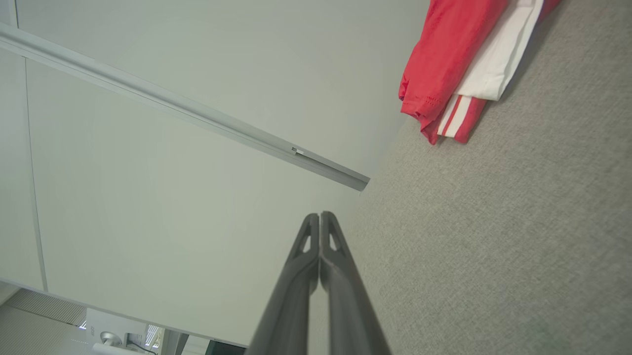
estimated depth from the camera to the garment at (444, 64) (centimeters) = 24
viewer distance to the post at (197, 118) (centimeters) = 69
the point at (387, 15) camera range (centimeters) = 55
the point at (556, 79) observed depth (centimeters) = 17
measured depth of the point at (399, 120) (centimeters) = 67
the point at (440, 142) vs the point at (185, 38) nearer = point at (440, 142)
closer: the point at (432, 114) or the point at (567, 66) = point at (567, 66)
